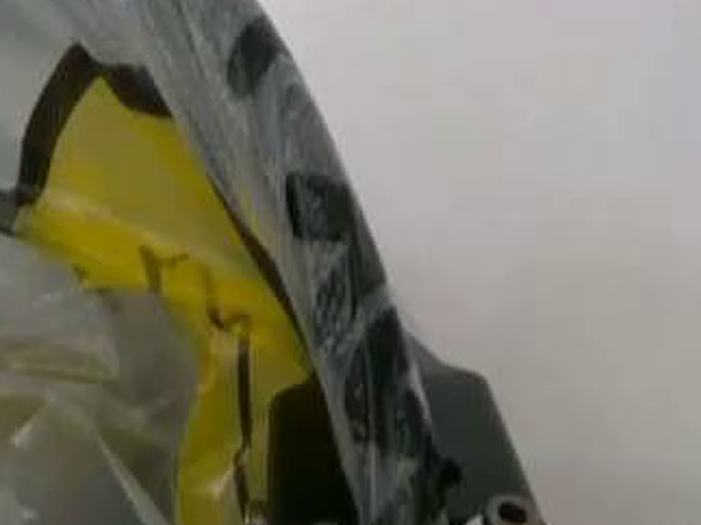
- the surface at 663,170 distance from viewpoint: 0.363 m.
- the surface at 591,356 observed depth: 0.387 m.
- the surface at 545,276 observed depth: 0.381 m.
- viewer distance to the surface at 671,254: 0.371 m.
